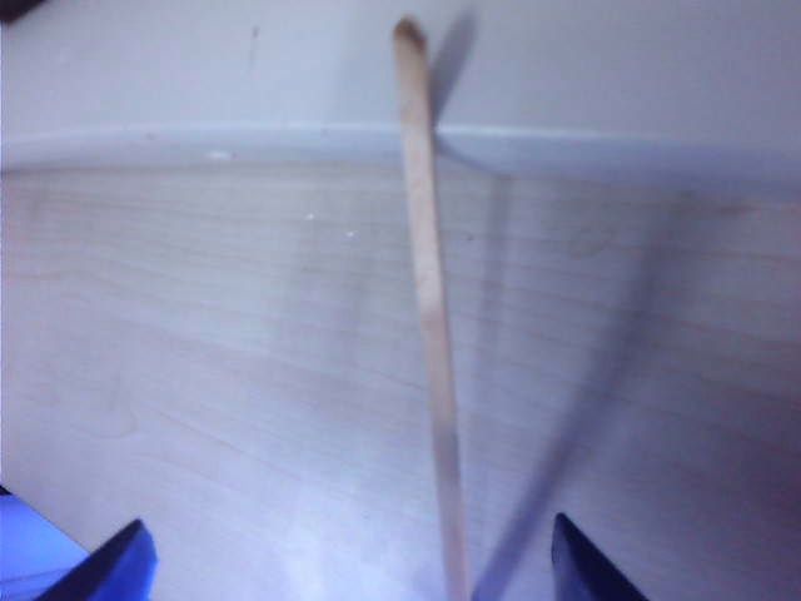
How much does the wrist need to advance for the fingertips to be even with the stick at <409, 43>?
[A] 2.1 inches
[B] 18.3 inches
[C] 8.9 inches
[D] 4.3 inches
A
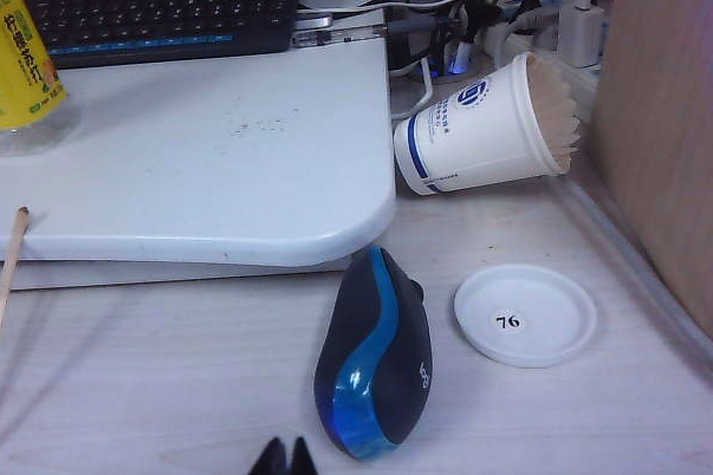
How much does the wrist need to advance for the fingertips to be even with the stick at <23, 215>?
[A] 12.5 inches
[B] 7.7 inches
B
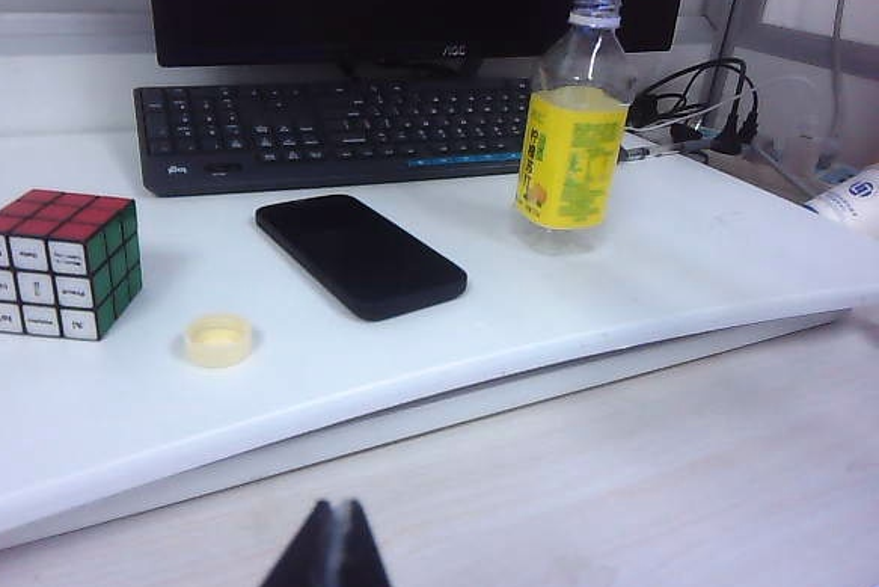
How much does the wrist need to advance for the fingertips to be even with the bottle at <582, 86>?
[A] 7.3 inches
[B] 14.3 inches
B
